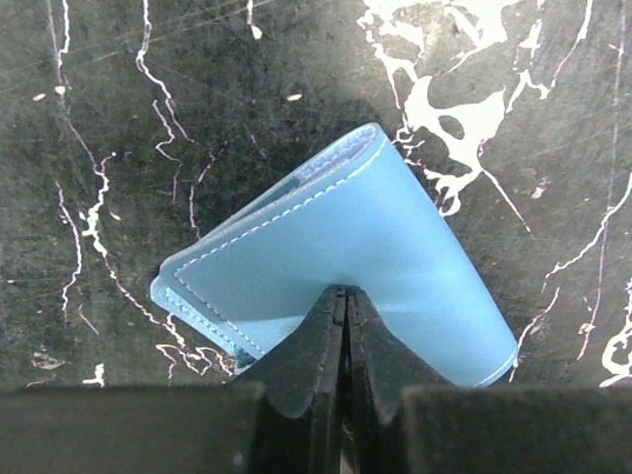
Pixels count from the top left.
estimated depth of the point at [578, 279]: 175 millimetres
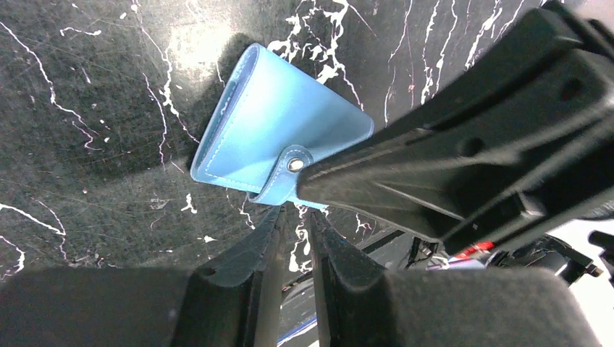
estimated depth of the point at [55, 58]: 119 millimetres
